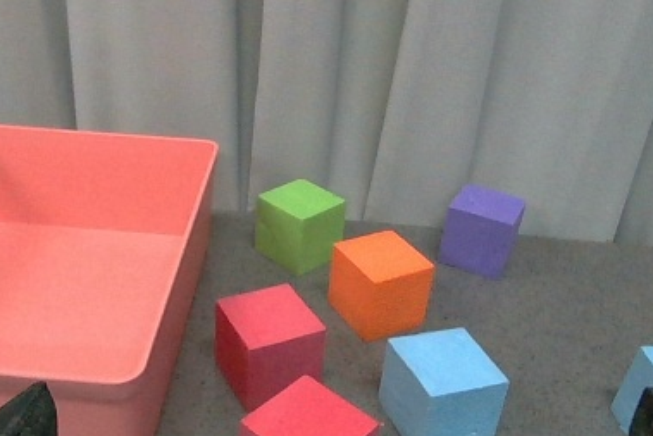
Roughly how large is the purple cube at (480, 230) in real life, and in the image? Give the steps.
Physical size ≈ 7.9 cm
Edge pixels: (469, 270), (492, 190)
Size in pixels = sqrt((492 - 469)^2 + (270 - 190)^2) = 83 px
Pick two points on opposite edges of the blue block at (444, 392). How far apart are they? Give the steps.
Physical size ≈ 8.8 cm
Edge pixels: (382, 402), (506, 384)
Size in pixels = sqrt((506 - 382)^2 + (402 - 384)^2) = 125 px
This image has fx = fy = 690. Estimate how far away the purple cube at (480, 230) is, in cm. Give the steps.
Distance from the camera = focal length * physical size / size in pixels = 690 * 7.9 / 83 = 65.7 cm
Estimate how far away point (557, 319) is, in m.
0.605
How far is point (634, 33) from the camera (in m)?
0.600
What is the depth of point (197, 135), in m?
0.704
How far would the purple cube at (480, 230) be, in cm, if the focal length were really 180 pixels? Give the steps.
Distance from the camera = focal length * physical size / size in pixels = 180 * 7.9 / 83 = 17.1 cm
